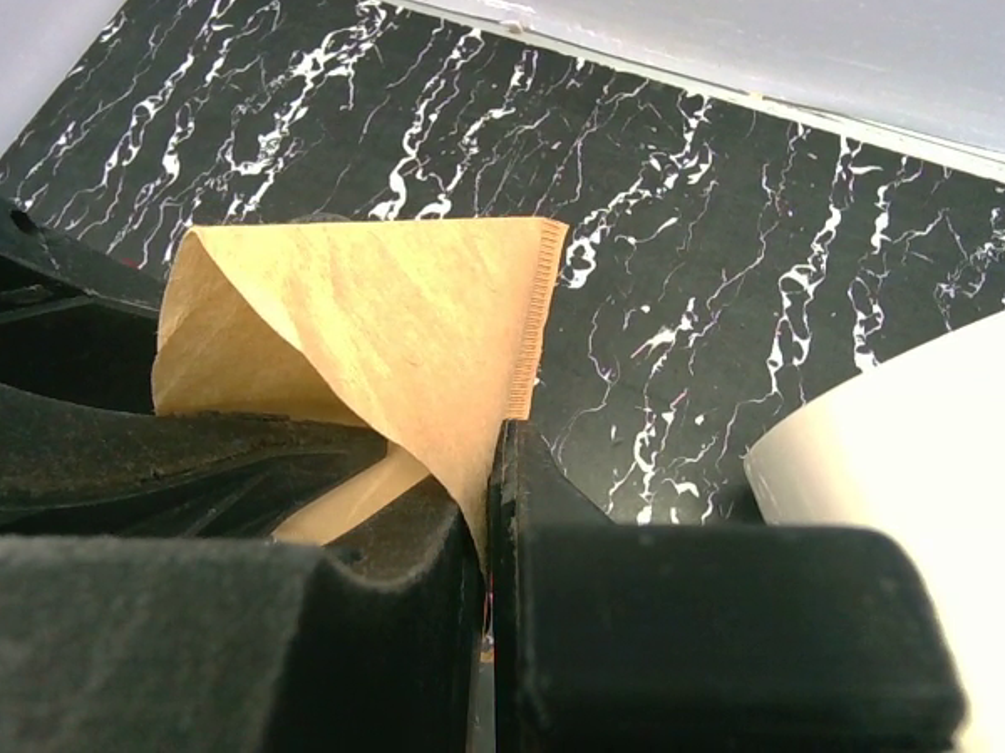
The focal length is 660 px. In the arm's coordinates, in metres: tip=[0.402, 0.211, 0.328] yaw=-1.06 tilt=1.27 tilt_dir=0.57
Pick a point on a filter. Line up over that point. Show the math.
Filter: at (381, 320)
Where the gripper would land: (496, 431)
Gap right in the picture: about -0.010 m
Gap up in the picture: about 0.007 m
Picture right, in the arm's axes = (cos(yaw), sin(yaw)) = (cos(-1.06), sin(-1.06)) = (0.489, -0.872)
Picture up, in the arm's axes = (-sin(yaw), cos(yaw)) = (0.872, 0.489)
Move = gap right * picture right + gap up * picture up = -0.010 * (0.489, -0.872) + 0.007 * (0.872, 0.489) = (0.001, 0.012) m
Target = tip + move = (0.402, 0.211) + (0.001, 0.012) = (0.403, 0.223) m
Length of the move = sqrt(0.001^2 + 0.012^2) = 0.012 m
Lined up already (within 0.02 m)? 0.012 < 0.02, so yes
